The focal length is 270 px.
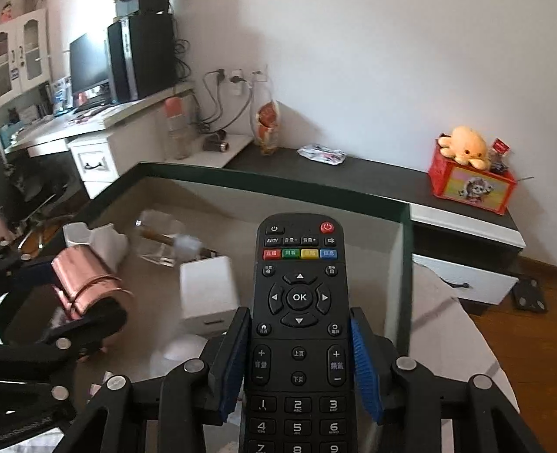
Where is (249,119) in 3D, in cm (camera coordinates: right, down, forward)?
(-13.4, -47.9, 113.5)

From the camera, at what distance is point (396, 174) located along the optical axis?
3.248ft

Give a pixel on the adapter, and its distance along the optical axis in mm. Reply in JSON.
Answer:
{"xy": [209, 291], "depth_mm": 170}

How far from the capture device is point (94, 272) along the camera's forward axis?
0.127 metres

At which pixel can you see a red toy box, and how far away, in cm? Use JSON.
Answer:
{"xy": [472, 182], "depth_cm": 77.5}

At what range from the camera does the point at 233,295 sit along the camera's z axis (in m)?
0.168

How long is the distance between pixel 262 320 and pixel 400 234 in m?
0.141

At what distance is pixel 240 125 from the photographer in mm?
1161

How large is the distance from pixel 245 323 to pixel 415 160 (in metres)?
1.136

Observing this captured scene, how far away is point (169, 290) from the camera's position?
19.8 centimetres

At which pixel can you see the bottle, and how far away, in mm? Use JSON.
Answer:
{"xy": [163, 243], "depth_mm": 213}

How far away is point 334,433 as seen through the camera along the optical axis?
2.79 inches

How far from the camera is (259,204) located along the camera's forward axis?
24.3 cm

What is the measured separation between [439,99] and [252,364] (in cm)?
111.1

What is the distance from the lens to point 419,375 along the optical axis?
6.2 centimetres

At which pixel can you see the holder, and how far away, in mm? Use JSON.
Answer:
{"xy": [102, 239], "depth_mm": 179}

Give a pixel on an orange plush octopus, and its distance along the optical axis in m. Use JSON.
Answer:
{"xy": [465, 145], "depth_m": 0.729}

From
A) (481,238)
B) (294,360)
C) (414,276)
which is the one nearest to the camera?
(294,360)

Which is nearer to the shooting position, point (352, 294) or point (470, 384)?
point (470, 384)

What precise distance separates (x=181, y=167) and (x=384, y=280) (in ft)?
0.708

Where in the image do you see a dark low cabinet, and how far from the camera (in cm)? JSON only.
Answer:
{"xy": [367, 176], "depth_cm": 96.6}

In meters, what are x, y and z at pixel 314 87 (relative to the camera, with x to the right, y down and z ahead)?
(0.135, -0.565, 0.976)

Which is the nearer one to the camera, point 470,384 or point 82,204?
point 470,384
